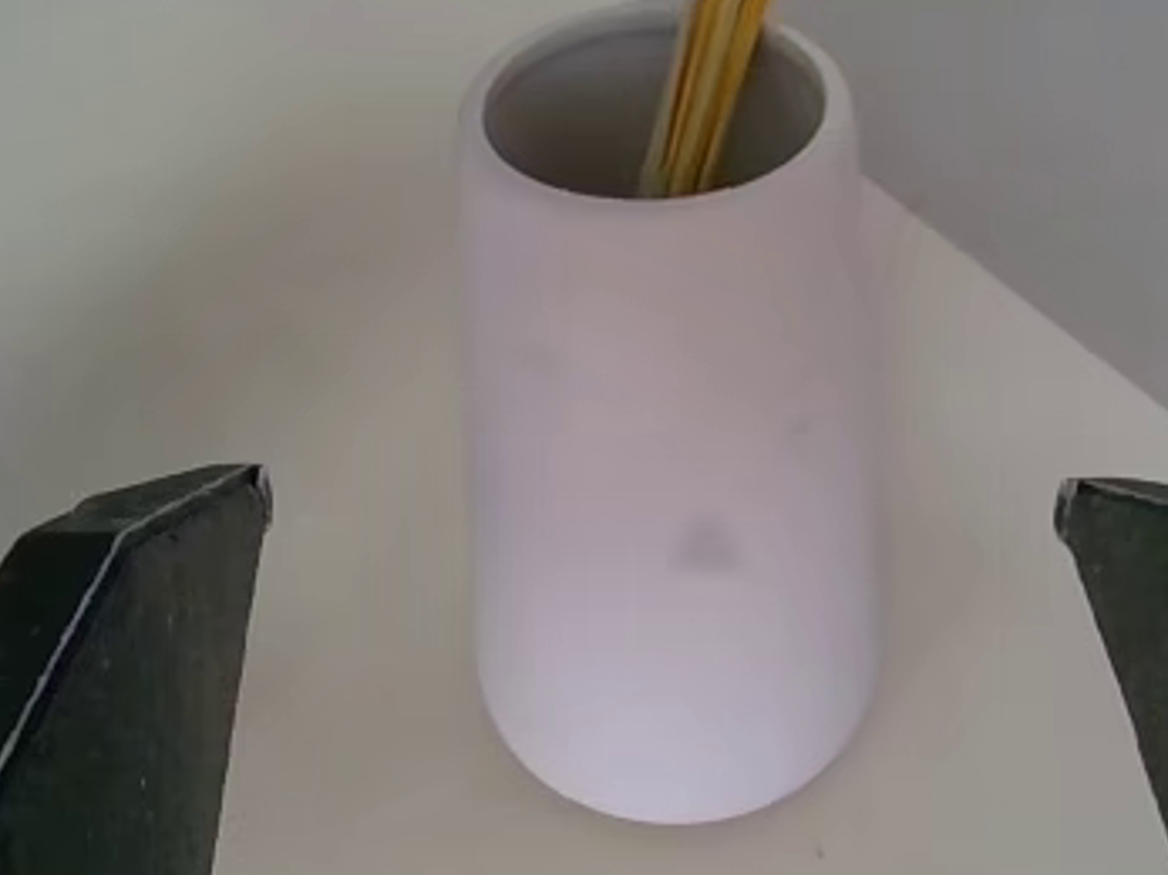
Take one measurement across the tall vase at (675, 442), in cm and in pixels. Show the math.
Actual span ≈ 14.7 cm
Edges: (667, 14), (683, 821)
Apparent span = √((683 - 667)² + (821 - 14)²) = 807 px
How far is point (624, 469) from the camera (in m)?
0.205
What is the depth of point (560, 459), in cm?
21.1
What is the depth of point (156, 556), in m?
0.079
